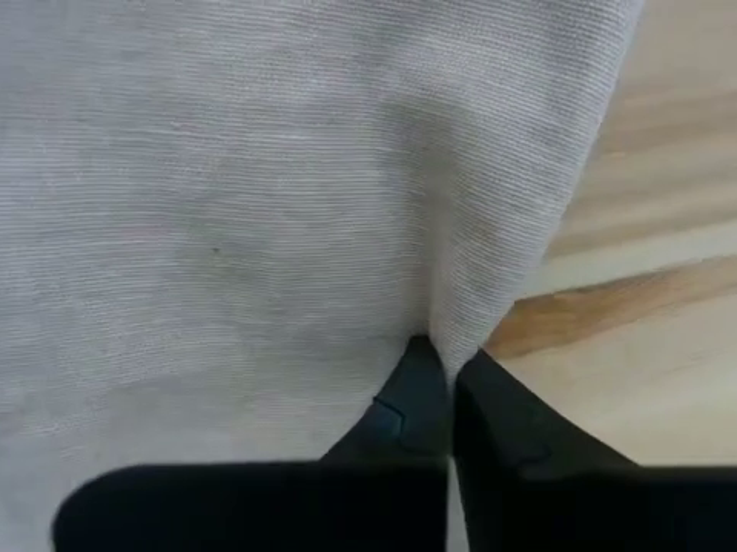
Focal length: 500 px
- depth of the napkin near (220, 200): 9 cm.
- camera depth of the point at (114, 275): 9 cm.
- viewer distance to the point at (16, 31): 8 cm.
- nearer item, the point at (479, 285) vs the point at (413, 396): The point at (413, 396).
